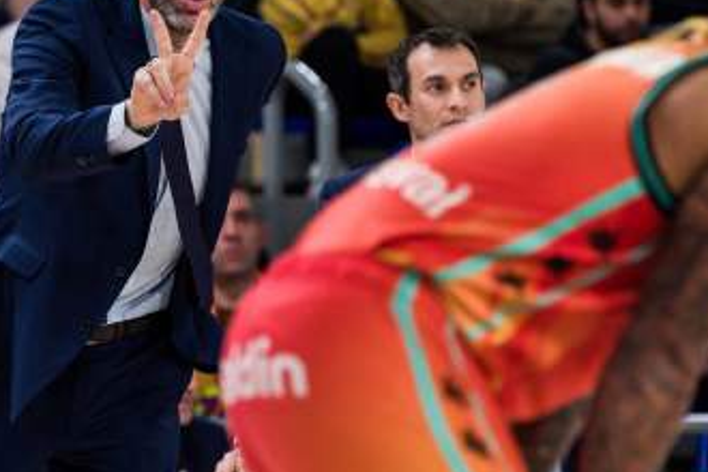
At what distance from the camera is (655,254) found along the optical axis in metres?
7.96

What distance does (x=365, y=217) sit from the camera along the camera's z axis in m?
8.03

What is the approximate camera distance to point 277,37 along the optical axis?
11857 millimetres

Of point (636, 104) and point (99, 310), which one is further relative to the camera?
point (99, 310)

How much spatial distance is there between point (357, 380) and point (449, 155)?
441 mm

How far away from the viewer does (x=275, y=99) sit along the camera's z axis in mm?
20559

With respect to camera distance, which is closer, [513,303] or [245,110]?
[513,303]

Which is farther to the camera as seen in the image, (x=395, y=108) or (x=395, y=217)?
(x=395, y=108)

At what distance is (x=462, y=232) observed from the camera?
26.0 ft

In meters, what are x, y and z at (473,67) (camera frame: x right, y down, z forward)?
(0.27, -0.38, 12.45)

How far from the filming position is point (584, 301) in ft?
26.2

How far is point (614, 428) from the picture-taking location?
25.8 ft

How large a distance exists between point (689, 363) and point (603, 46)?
561 inches

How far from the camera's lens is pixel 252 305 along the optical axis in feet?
26.7

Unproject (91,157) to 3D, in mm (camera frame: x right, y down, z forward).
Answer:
(-496, -148, 10395)

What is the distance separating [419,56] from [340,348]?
4.70 metres

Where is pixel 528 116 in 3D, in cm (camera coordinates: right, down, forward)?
(25, -17, 798)

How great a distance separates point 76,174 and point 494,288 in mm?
2705

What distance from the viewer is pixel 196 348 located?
11585 millimetres

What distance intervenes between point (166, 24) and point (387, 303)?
343 centimetres

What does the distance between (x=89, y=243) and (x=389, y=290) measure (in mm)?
3419
